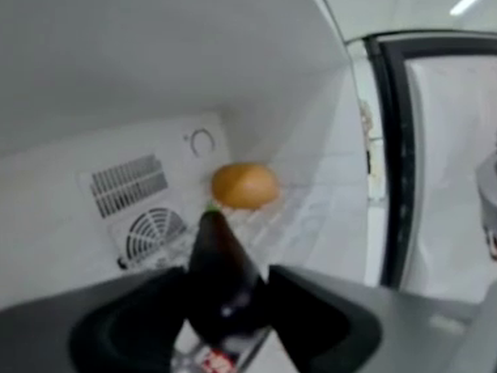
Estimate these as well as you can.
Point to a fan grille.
(x=145, y=228)

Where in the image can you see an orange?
(x=245, y=186)

